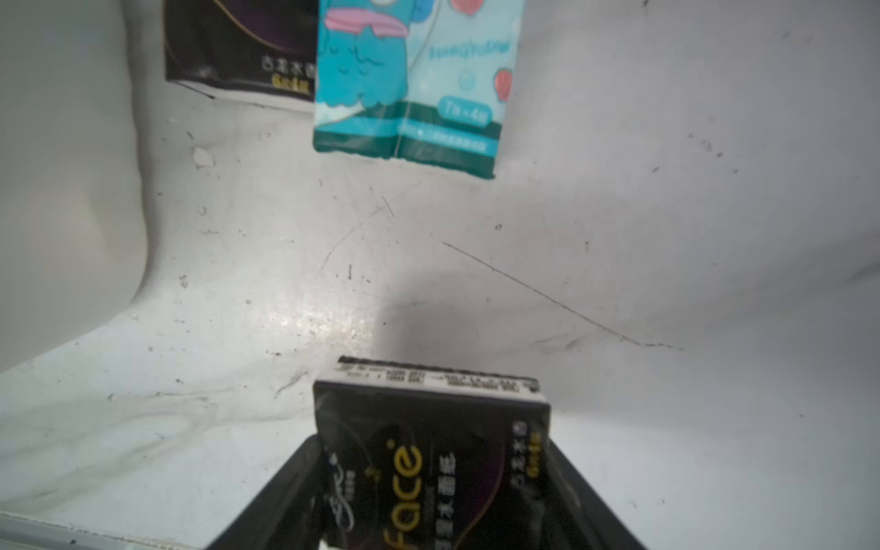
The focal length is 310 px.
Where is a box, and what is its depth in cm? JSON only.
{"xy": [435, 440], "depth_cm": 7.7}
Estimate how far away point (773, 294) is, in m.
0.112
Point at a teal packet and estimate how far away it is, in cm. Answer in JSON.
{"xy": [414, 60], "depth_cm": 7.8}
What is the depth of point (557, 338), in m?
0.121
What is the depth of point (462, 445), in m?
0.076
